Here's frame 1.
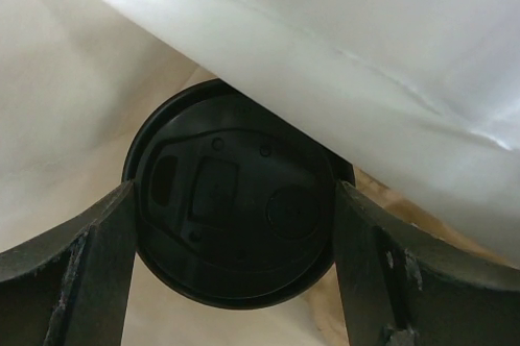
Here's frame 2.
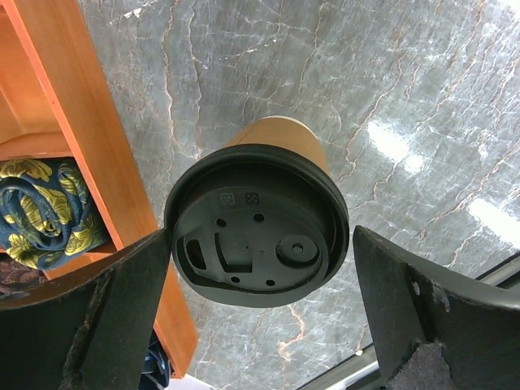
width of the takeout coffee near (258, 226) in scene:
8 cm.
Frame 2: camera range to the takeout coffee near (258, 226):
13 cm.
